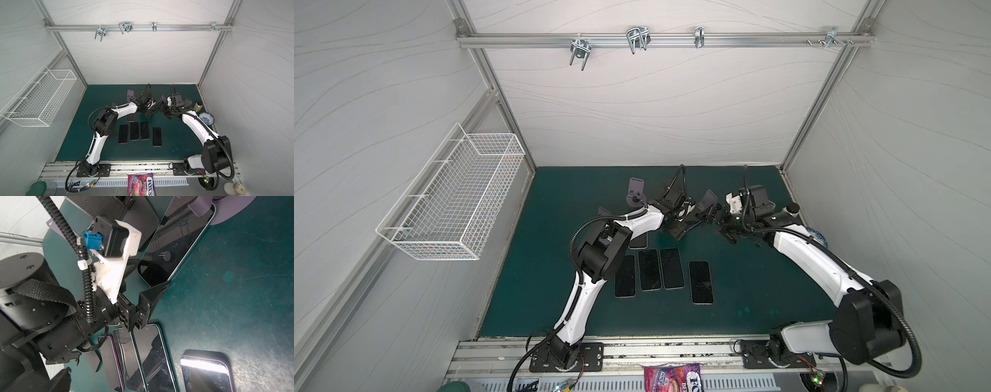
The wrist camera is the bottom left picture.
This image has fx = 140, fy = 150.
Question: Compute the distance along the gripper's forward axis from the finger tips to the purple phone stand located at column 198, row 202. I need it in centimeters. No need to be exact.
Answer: 12 centimeters.

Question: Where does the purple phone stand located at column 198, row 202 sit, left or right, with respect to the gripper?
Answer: Right.

